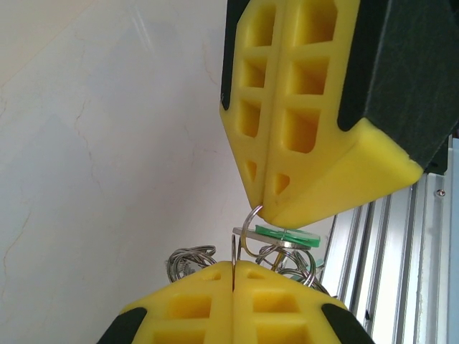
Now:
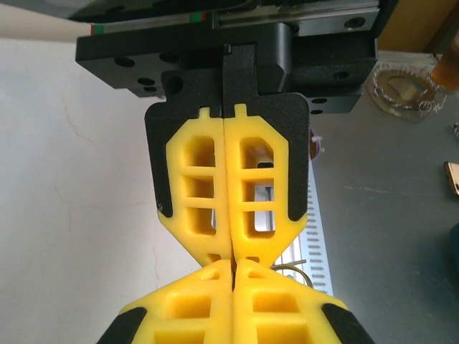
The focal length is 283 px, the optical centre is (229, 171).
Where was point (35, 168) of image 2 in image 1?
[171, 105]
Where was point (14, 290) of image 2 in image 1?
[139, 209]
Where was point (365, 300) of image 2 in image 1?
out of view
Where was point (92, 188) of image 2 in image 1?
[218, 133]
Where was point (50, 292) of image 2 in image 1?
[166, 220]
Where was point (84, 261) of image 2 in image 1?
[200, 200]
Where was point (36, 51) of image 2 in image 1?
[187, 0]
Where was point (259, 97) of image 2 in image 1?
moved
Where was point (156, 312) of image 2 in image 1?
on the gripper
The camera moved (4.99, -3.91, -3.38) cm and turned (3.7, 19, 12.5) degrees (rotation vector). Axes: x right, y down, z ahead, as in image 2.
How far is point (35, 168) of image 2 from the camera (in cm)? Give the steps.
Same point in image 1: (171, 105)
Lens distortion: small
Corrected for the turn = (171, 105) rotated by (-3.7, -19, -12.5) degrees = (50, 143)
Parallax in y = 143 - 168 = -25 px
Pixels from centre = 143 - 171 = -28 px
Depth = (focal length * move down - pixels from centre * move ahead) / parallax = (283 * (-3.91) - (-28) * (-3.38)) / (-25) = (-1106.53 - 94.64) / (-25) = -1201.17 / (-25) = 48.0 cm
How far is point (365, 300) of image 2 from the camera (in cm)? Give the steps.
Same point in image 1: out of view, so can't triangulate
Depth by eye ≈ 39.2 cm
